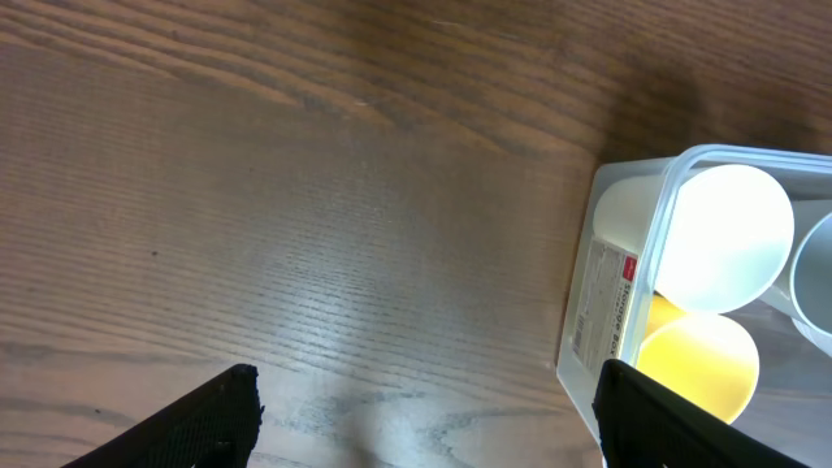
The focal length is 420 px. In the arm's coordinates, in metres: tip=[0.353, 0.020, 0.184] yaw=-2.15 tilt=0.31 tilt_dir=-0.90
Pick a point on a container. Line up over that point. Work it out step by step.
Container: at (605, 338)
Where the gripper would land: (388, 238)
Offset right in the picture ~ 0.118 m
Offset up in the picture ~ -0.046 m
Picture right, in the arm's axes = (cos(yaw), sin(yaw)) = (cos(-2.15), sin(-2.15)) = (-0.547, -0.837)
Picture up, in the arm's axes = (-sin(yaw), cos(yaw)) = (0.837, -0.547)
Move = offset right * picture right + offset up * picture up = 0.118 * (-0.547, -0.837) + (-0.046) * (0.837, -0.547) = (-0.103, -0.074) m
New position = tip + move = (0.353, 0.020) + (-0.103, -0.074) = (0.250, -0.054) m
Length of the move = sqrt((-0.103)**2 + (-0.074)**2) = 0.127 m
Lined up to begin with (within 0.02 m)? 0.127 >= 0.02, so no
